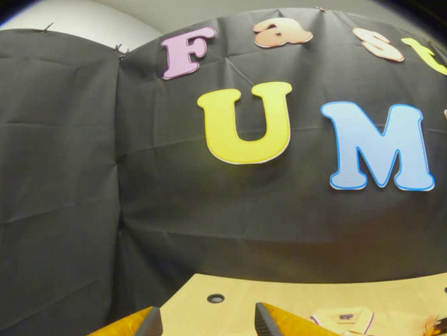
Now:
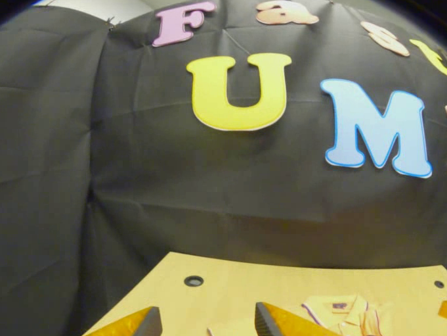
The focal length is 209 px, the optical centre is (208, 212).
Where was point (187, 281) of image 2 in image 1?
[209, 299]
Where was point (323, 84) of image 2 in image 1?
[324, 109]
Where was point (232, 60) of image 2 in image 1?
[237, 93]
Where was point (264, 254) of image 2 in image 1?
[280, 272]
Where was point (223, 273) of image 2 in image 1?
[242, 290]
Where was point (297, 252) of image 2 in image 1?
[309, 270]
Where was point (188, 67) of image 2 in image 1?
[199, 102]
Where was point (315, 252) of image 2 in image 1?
[326, 269]
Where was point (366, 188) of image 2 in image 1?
[371, 207]
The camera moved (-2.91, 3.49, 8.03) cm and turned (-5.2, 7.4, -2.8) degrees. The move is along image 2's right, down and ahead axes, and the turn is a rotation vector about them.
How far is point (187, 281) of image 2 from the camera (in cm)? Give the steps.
In image 1: (209, 299)
Lens distortion: too large to triangulate
Estimated depth ~ 55.5 cm
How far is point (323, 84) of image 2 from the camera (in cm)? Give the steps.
In image 1: (324, 109)
Lens distortion: too large to triangulate
Estimated depth ~ 43.7 cm
